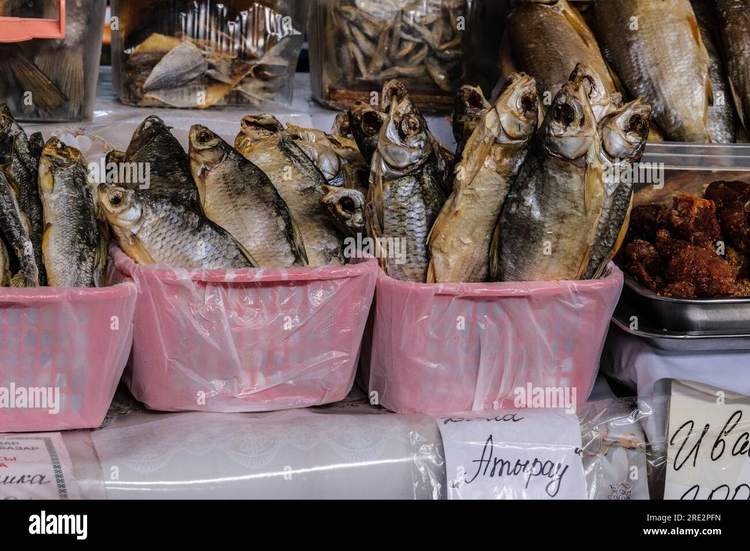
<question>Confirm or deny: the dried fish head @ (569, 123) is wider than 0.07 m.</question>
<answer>no</answer>
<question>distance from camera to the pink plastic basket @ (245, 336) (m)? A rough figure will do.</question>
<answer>1.07</answer>
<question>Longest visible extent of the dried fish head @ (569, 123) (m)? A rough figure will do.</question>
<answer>0.07</answer>
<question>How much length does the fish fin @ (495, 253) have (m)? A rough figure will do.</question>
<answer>0.06</answer>
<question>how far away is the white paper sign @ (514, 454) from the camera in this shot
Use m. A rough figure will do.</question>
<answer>1.06</answer>
